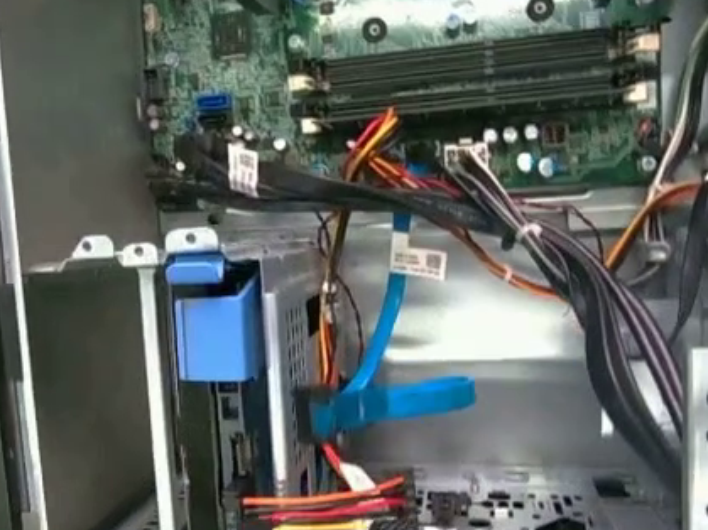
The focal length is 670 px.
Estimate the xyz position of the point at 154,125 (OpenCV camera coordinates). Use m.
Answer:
(-0.102, -0.071, 0.338)

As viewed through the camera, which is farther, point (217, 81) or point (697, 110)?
point (217, 81)

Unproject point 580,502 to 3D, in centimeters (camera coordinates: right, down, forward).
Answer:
(10.8, 11.4, 32.9)

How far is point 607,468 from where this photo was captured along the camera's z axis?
13.58 inches

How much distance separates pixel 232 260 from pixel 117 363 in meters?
0.13

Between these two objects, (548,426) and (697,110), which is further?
(548,426)

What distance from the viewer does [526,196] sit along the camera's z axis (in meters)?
0.33

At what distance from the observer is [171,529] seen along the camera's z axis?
21.5 centimetres

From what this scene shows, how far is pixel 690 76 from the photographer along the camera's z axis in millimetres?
309

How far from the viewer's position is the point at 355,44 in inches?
13.07

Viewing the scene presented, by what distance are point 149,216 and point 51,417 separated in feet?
0.45

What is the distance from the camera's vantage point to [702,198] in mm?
246

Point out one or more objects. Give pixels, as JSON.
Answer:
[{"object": "blue flat wire", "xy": [381, 333]}]

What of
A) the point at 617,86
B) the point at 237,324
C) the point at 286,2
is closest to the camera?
the point at 237,324

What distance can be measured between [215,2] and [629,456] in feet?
1.01

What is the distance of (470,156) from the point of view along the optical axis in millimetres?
292

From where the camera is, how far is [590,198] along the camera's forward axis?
32.6 cm

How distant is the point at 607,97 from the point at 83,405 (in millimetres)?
262
